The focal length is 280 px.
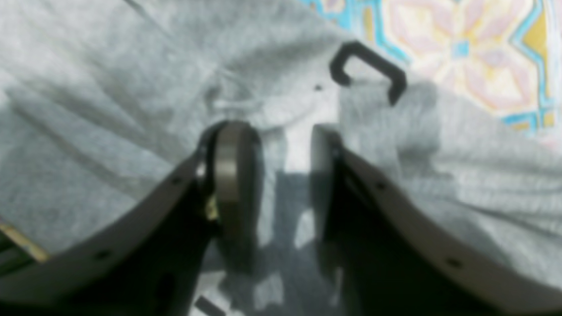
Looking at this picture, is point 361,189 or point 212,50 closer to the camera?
point 361,189

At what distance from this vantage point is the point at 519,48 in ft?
0.414

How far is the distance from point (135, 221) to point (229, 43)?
9.4cm

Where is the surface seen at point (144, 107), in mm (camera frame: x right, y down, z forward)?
(-67, -25, 133)

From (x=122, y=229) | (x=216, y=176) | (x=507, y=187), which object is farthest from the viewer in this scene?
(x=507, y=187)

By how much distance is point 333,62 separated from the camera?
125 mm

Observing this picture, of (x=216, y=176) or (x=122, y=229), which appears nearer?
(x=122, y=229)

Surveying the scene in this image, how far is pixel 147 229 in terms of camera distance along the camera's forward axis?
0.208ft

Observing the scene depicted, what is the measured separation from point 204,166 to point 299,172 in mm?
47

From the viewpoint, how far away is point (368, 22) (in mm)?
128

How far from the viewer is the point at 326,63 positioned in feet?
0.408

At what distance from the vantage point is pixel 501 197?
117mm

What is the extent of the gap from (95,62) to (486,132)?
186mm

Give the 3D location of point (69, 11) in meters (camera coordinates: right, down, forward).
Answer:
(-0.104, -0.072, 0.132)

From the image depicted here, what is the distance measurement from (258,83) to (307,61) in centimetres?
2.4

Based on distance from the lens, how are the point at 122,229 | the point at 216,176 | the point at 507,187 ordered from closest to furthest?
the point at 122,229 → the point at 216,176 → the point at 507,187

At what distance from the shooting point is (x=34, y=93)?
13.7 centimetres

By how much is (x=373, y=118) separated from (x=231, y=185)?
0.068 meters

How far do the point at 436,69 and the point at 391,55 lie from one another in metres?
0.022

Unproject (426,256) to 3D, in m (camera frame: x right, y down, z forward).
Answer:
(0.029, 0.020, 0.056)

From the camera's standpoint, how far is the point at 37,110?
0.138 m

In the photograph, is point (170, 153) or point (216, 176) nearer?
point (216, 176)

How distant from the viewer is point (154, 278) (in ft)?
0.213
